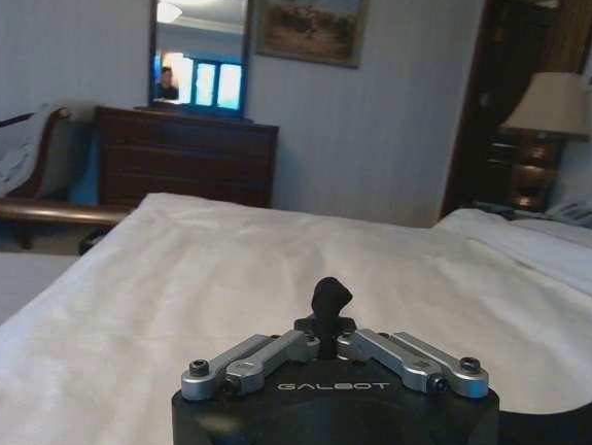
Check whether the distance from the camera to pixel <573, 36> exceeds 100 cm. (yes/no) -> yes
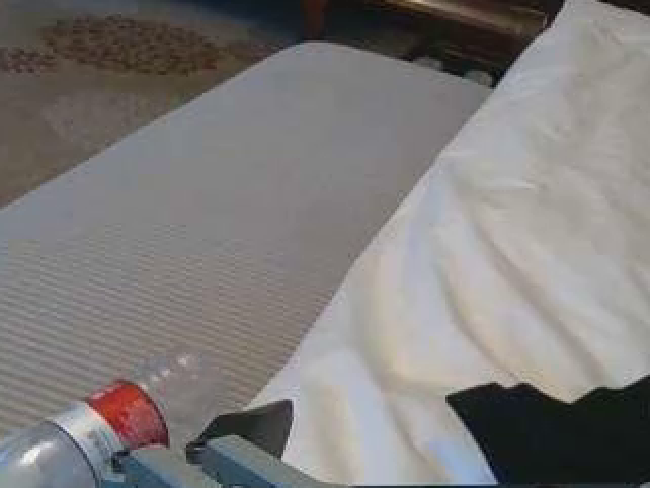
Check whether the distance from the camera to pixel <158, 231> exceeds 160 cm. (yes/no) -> no
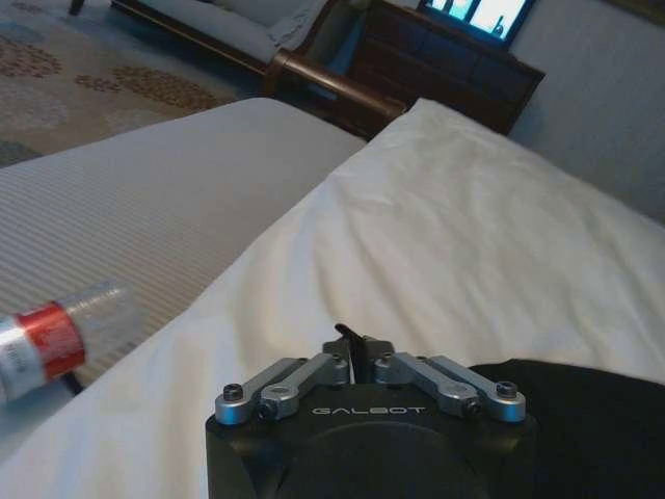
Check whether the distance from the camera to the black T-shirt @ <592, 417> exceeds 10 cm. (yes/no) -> yes
